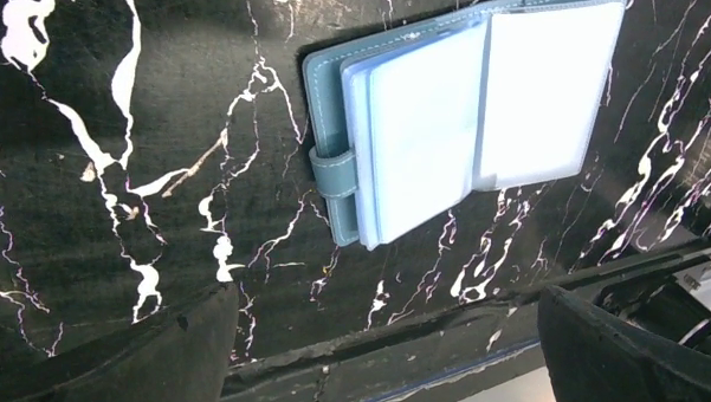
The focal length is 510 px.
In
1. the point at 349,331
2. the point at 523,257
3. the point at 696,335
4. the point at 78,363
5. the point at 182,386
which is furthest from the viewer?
the point at 696,335

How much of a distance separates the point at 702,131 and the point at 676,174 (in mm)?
40

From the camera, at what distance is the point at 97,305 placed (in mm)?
223

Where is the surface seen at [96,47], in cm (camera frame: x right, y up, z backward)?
(-7.9, 4.7, -16.5)

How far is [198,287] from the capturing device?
0.24 metres

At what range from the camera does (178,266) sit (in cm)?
23.0

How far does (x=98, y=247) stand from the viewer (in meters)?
0.21

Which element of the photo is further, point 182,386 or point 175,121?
point 175,121

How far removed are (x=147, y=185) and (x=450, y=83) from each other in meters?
0.13

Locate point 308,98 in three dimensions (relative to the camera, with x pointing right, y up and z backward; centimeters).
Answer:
(-1.8, 3.9, -20.3)

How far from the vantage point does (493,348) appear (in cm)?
44.2

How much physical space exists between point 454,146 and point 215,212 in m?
0.12

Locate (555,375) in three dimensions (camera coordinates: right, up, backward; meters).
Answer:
(0.053, -0.046, -0.129)

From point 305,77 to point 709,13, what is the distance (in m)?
0.26

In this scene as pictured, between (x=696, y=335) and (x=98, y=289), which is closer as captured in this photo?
(x=98, y=289)

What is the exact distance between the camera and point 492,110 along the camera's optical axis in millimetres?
246

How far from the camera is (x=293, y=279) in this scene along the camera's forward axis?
0.882 ft

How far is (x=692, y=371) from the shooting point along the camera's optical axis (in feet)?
0.25

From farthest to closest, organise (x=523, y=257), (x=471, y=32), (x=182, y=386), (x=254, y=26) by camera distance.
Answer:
(x=523, y=257), (x=471, y=32), (x=254, y=26), (x=182, y=386)

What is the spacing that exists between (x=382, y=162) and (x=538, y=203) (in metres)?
0.16

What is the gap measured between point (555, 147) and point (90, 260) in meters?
0.22

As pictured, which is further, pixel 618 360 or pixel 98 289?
pixel 98 289

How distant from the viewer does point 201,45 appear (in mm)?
179
